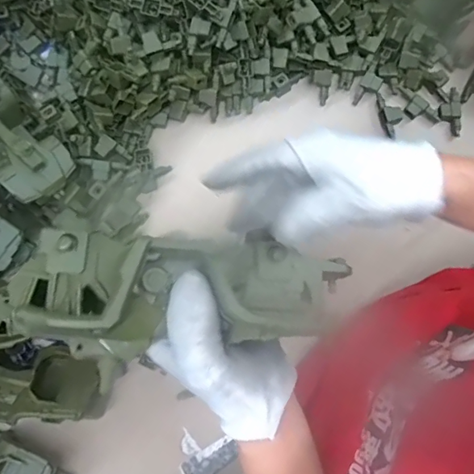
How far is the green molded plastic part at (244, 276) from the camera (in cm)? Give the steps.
Endpoints: (6, 287), (324, 306)
Actual span: about 17.6 cm
Apparent span = sqrt((324 - 6)^2 + (306 - 287)^2) = 319 px
Focal length: about 450 px
Depth = focal length * actual span / apparent span = 450 * 17.6 / 319 = 24.8 cm
